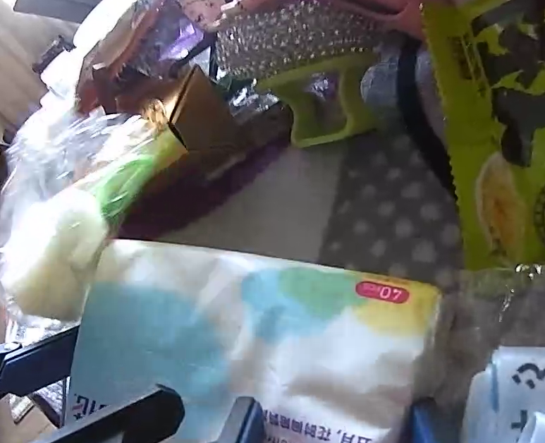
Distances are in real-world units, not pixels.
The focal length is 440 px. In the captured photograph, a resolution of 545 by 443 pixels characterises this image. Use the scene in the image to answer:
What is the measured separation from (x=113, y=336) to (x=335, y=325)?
83mm

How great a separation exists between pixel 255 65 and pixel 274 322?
0.097 meters

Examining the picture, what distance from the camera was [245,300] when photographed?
0.429 feet

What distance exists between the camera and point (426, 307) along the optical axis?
0.360 ft

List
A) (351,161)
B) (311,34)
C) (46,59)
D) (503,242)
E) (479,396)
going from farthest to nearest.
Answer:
(46,59) → (351,161) → (311,34) → (503,242) → (479,396)

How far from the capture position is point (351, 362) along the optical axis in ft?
0.357

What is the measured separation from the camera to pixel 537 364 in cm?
8.9

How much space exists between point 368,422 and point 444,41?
0.122m

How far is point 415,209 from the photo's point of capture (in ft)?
0.523

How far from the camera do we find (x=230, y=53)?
0.540ft

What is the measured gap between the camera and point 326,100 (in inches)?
7.63

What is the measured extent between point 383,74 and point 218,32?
83mm

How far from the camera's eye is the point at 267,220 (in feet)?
0.646

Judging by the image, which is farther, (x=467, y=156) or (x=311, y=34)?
(x=311, y=34)

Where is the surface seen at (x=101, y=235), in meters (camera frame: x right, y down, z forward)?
(-0.067, 0.003, 0.161)

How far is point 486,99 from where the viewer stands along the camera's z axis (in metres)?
0.119

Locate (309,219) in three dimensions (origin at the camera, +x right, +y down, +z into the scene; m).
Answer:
(0.016, -0.001, 0.185)

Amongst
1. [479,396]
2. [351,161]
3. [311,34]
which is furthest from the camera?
[351,161]

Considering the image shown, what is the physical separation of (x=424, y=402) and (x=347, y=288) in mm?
38

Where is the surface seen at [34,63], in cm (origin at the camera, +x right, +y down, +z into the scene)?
(-137.1, -95.0, 210.3)

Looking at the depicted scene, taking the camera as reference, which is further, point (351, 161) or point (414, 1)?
point (351, 161)

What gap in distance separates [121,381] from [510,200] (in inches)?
5.56
